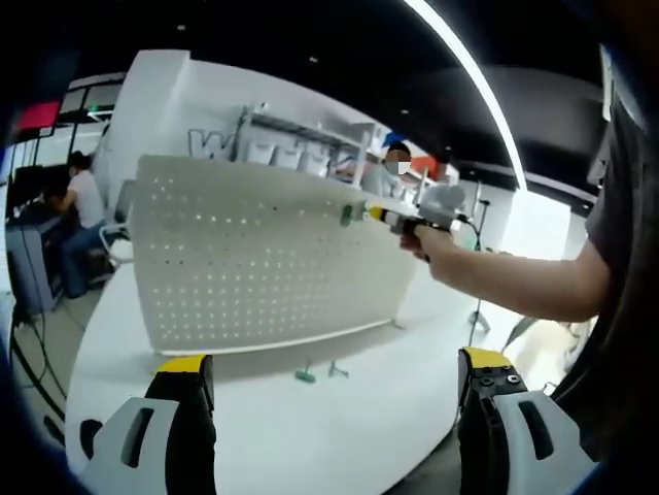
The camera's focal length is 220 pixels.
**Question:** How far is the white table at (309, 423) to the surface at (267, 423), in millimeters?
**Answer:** About 71 millimeters, straight-line.

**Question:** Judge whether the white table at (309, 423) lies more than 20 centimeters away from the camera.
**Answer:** yes

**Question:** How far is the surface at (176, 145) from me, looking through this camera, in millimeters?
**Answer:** The surface at (176, 145) sits about 1861 millimeters away.

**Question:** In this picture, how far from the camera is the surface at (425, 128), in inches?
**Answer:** The depth is 120.3 inches.

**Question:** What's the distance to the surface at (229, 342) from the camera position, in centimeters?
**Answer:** About 39.0 centimeters.

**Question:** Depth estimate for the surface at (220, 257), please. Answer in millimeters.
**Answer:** About 331 millimeters from the camera.

